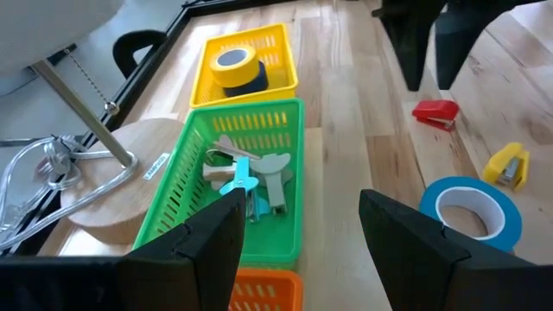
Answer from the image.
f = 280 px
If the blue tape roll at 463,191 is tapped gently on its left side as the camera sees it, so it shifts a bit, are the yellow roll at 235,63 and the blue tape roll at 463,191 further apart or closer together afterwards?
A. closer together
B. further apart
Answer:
B
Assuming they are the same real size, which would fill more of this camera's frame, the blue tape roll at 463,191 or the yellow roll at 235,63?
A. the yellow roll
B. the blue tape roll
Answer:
B
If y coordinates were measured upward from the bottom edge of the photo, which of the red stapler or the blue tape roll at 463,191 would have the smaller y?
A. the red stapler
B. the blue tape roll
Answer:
B
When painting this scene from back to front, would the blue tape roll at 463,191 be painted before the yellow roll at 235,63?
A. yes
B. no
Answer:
B
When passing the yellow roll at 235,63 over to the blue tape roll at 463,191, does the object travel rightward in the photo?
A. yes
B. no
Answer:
A
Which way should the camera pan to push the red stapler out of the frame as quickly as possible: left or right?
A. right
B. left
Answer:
B
